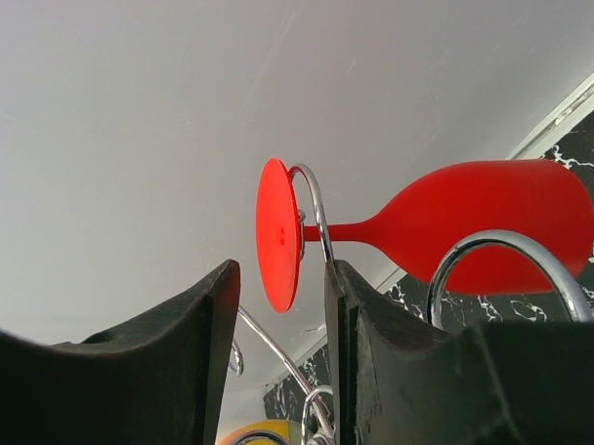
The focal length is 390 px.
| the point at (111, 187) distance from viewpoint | 39.0 cm |
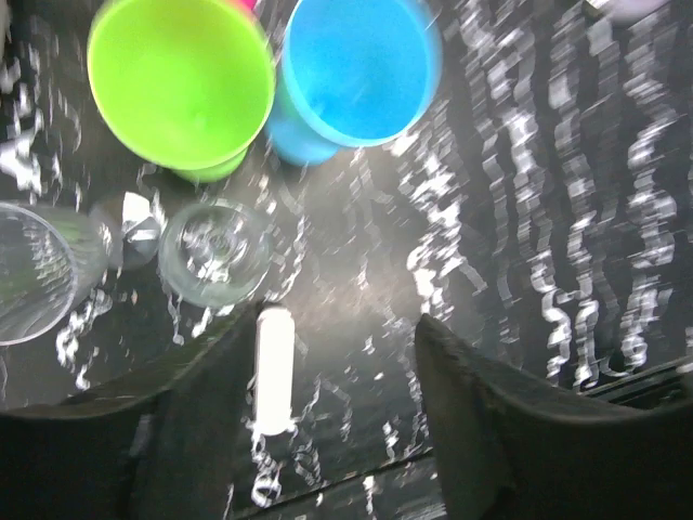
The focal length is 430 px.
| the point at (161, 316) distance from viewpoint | 36.7 cm |
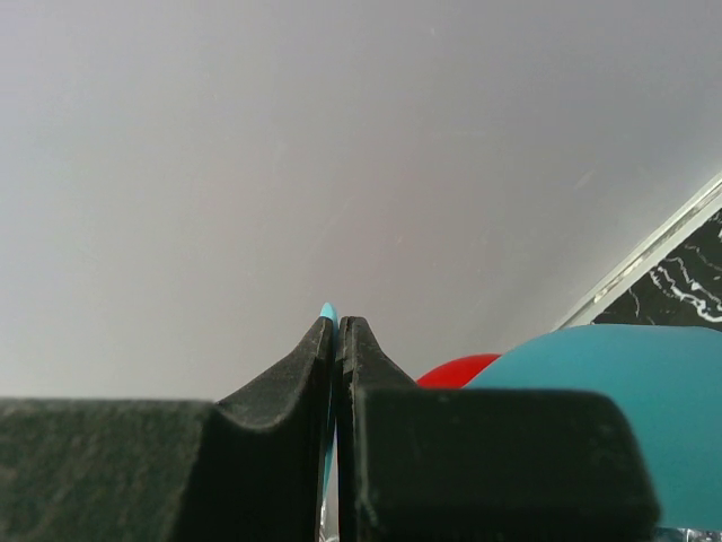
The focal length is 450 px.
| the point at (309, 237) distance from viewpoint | 42.2 cm |
